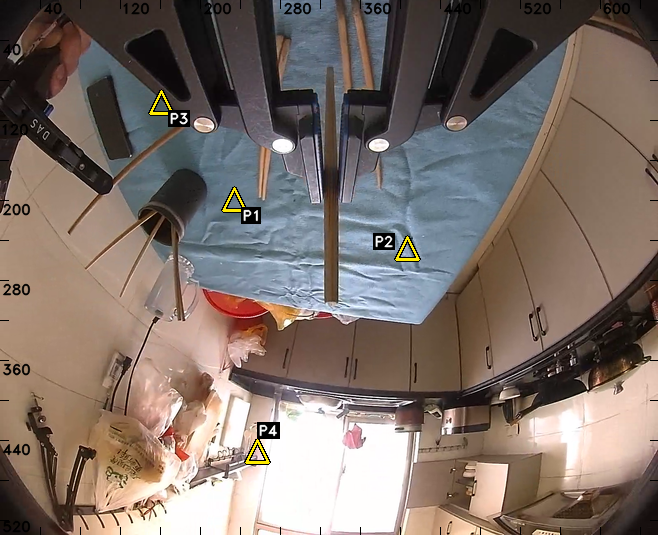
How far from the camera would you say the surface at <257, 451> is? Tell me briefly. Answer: Roughly 1441 millimetres.
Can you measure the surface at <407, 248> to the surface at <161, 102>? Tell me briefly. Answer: roughly 450 millimetres
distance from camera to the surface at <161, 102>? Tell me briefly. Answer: Depth: 246 millimetres.
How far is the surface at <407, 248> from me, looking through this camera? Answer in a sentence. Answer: I'd say 408 millimetres.
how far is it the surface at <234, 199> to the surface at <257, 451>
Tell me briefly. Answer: Best guess: 1905 millimetres.
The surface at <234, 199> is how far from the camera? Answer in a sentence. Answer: The camera is 383 millimetres from the surface at <234, 199>.
